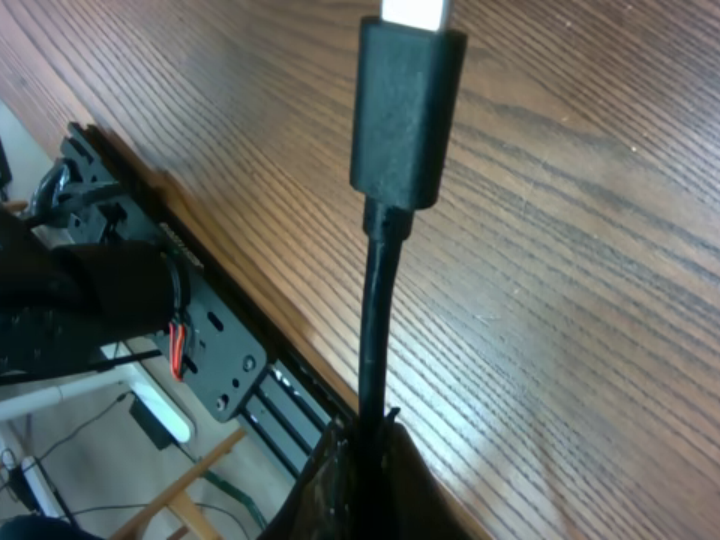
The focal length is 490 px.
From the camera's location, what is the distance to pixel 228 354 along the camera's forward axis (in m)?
0.31

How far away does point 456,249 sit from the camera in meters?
0.25

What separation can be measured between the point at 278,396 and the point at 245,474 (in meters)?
1.38

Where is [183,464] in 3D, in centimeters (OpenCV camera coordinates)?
(-61.0, 67.5, 170.8)

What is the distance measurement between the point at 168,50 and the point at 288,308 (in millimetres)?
201

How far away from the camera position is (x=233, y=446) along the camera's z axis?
153.7 centimetres

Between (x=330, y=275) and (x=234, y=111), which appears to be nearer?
(x=330, y=275)

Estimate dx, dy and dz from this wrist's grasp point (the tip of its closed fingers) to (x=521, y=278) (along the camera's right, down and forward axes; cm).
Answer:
(7.7, -3.0, 14.4)

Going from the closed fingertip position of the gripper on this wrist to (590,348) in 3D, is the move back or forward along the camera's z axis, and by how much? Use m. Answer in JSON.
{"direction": "forward", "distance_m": 0.131}

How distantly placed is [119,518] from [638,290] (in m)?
2.26

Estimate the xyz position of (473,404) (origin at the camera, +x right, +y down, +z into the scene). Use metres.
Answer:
(0.061, 0.072, 0.259)

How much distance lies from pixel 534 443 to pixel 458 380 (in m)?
0.05

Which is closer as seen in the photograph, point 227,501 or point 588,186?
point 588,186

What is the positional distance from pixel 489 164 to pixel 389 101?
0.576 ft

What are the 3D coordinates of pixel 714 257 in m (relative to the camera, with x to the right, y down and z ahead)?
(0.149, -0.005, 0.197)

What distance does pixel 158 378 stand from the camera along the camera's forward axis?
1705 mm

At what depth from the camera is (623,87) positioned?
0.21 meters

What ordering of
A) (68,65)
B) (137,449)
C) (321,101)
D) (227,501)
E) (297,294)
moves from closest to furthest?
(321,101), (297,294), (68,65), (227,501), (137,449)

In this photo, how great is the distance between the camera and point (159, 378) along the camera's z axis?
170.0cm

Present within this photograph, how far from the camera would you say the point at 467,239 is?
0.820 ft

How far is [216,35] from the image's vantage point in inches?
12.59

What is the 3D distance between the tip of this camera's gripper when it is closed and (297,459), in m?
0.23

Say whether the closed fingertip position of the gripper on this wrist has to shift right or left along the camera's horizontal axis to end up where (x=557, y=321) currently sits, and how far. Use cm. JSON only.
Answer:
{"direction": "right", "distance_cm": 9.2}

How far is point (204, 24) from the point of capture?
324 millimetres

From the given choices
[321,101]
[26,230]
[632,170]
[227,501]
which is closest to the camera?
[632,170]

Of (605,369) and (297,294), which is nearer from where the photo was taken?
(605,369)
